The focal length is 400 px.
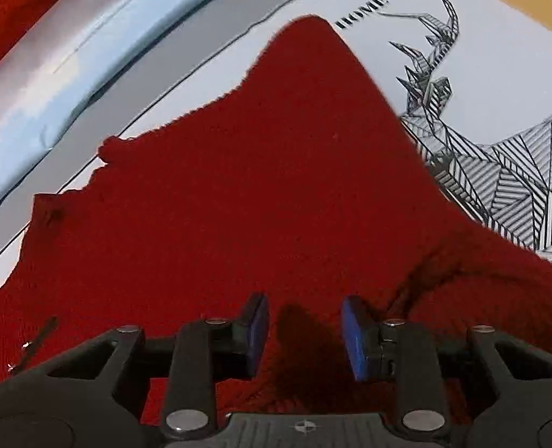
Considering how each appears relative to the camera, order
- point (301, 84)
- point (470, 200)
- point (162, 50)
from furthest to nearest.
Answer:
point (162, 50), point (301, 84), point (470, 200)

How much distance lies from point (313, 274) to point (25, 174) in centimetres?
46.5

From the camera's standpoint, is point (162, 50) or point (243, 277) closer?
point (243, 277)

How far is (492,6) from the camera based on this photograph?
21.9cm

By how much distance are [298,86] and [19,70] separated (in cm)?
54.5

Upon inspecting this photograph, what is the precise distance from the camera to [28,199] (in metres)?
0.422

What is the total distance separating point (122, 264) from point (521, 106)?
252 mm

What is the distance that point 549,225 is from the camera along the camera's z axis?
0.155m

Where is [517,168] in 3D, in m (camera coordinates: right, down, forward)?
(0.119, -0.027, 0.172)

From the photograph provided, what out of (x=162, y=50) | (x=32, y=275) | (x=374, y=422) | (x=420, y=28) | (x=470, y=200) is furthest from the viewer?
(x=162, y=50)

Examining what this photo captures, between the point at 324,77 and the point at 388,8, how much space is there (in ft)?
0.391

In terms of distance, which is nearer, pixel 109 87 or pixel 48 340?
pixel 48 340

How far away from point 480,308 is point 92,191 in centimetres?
29.5

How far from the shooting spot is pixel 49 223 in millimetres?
322

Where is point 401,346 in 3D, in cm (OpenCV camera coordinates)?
(2.8, 2.8, 8.4)

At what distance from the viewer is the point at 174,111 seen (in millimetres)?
331

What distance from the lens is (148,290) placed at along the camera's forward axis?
21.4cm

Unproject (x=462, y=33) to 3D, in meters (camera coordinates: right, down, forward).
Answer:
(0.120, -0.125, 0.222)

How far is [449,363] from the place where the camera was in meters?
0.084

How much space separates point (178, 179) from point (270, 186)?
0.220 ft

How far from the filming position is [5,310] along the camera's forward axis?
319mm

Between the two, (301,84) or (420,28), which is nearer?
(301,84)

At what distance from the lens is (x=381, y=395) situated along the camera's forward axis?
0.134 m
